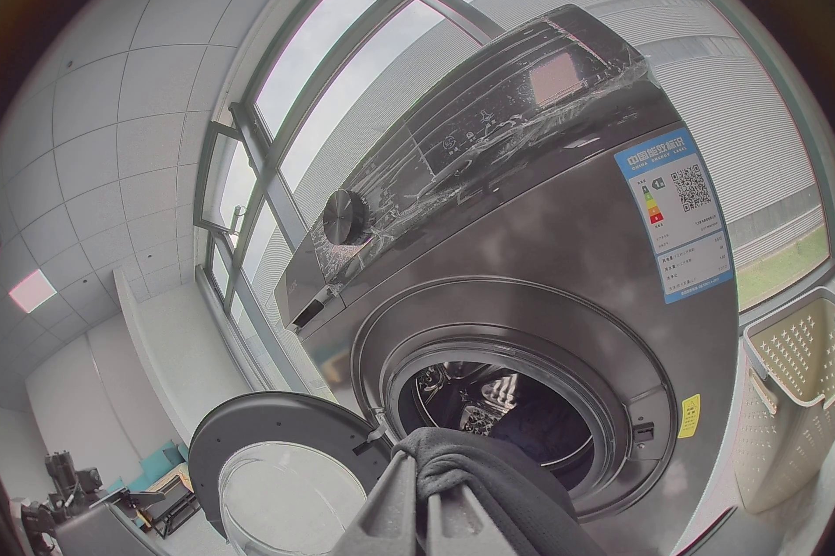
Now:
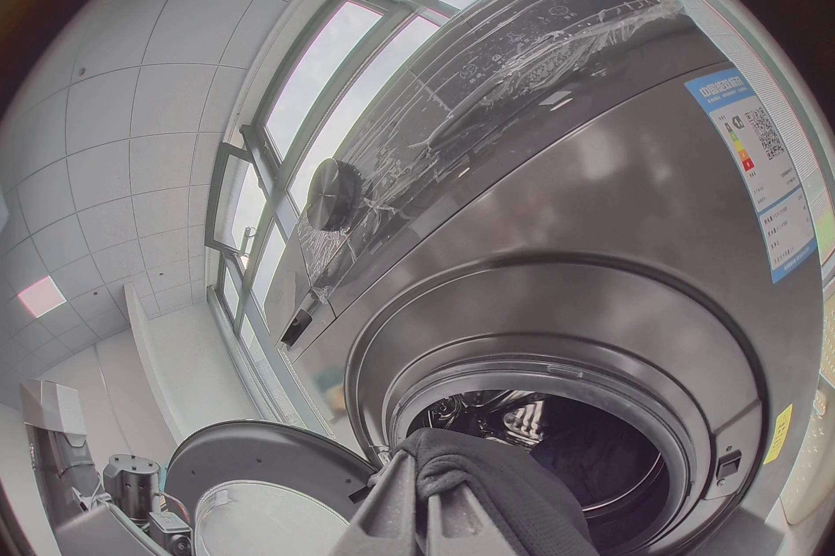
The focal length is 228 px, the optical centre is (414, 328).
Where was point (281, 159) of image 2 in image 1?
[272, 138]
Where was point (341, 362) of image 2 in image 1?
[348, 341]
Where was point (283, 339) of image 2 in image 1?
[296, 321]
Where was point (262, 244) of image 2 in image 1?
[252, 222]
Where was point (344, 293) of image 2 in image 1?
[353, 290]
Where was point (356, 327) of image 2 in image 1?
[362, 314]
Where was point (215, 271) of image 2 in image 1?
[204, 250]
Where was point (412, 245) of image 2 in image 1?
[405, 263]
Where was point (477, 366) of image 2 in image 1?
[455, 344]
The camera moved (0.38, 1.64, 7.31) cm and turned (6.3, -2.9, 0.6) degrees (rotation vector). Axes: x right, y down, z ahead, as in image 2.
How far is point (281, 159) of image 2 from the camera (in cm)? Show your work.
In image 1: (272, 138)
Lens distortion: too large to triangulate
Depth ≈ 133.2 cm
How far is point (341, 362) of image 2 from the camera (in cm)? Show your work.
In image 1: (348, 341)
Lens distortion: small
Corrected for the turn = (348, 341) rotated by (-6.3, 2.9, -0.6) degrees = (360, 367)
Shift in x = 360 − 341 = 19 px
Pixels from centre = 360 − 414 = -54 px
Depth = (focal length × move right − pixels from centre × move ahead) / shift = (228 × 0.38 − (-54) × 7.31) / 19 = (86.64 − (-394.74)) / 19 = 481.38 / 19 = 25.3 cm
